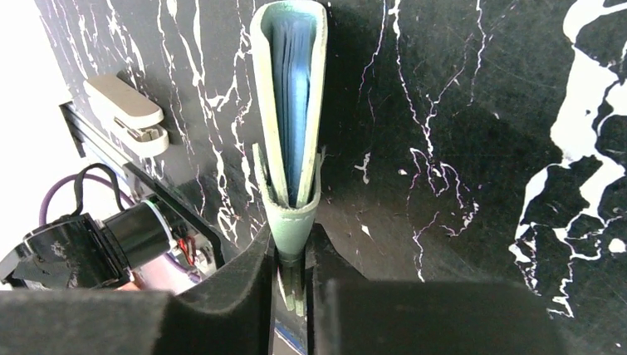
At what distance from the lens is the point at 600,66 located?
0.09 m

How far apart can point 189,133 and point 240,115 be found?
0.258 ft

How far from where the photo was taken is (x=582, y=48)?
0.09 meters

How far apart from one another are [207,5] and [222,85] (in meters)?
0.04

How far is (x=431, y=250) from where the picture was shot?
0.506ft

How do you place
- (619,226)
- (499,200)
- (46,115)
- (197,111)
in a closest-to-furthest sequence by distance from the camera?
(619,226)
(499,200)
(197,111)
(46,115)

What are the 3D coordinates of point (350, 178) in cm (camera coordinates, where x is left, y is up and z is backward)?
(-1.7, 0.0, -17.2)

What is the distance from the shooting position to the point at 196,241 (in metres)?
0.36

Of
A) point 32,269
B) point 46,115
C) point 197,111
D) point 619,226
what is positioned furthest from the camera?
point 46,115

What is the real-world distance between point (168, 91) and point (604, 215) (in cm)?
27.1

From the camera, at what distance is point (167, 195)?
1.259 feet

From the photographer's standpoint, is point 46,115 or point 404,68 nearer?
point 404,68

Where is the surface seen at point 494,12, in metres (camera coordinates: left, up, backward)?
(-0.051, 0.047, -0.103)

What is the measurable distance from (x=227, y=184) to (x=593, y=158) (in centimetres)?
22.2

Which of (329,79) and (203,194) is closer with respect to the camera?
(329,79)

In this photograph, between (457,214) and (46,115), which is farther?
(46,115)

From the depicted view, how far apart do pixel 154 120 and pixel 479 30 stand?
0.25 m

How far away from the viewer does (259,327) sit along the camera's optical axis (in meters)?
0.10

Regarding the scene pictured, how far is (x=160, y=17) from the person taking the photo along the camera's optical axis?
0.24 metres

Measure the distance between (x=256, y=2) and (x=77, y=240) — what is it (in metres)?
0.28

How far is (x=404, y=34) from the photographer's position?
124mm

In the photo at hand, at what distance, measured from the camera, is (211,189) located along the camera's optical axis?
293 mm

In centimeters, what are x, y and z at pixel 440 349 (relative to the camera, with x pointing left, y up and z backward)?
(-1.1, -1.4, -3.0)
